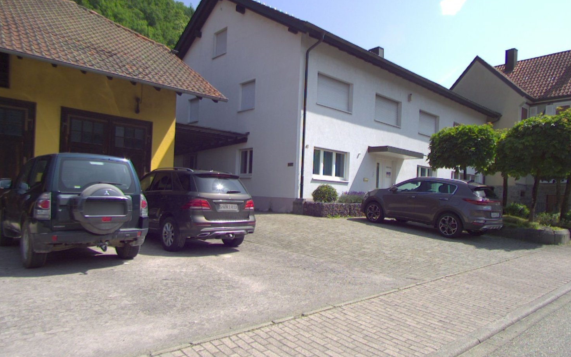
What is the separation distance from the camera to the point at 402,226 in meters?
12.5

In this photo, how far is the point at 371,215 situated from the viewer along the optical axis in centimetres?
1342

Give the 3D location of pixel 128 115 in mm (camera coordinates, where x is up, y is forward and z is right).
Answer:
(1992, 12603, -5140)

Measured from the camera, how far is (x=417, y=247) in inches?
365

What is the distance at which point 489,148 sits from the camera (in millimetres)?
13826

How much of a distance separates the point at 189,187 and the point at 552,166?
10.2 metres

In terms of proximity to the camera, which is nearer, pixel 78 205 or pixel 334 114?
pixel 78 205

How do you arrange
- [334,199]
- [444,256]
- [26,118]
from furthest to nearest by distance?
[334,199]
[26,118]
[444,256]

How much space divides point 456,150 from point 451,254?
5.94 meters

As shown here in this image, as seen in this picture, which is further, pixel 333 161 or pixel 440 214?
pixel 333 161

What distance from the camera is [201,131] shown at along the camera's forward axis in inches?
632

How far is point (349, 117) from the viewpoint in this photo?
16.8 metres

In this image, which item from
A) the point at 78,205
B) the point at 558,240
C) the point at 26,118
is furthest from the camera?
the point at 558,240

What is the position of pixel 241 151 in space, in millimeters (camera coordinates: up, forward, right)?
(1169, 17562, -1982)

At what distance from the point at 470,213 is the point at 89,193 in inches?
376

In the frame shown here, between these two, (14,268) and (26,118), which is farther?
(26,118)

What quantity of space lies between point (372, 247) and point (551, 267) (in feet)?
11.7

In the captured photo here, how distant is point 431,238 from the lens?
34.7ft

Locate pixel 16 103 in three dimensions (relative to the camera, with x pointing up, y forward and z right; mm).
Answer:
(1981, 10452, -7427)

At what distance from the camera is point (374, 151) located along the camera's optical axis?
17897 millimetres

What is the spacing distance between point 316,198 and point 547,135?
7305mm

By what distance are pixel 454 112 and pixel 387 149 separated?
899cm

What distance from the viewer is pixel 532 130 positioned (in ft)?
38.0
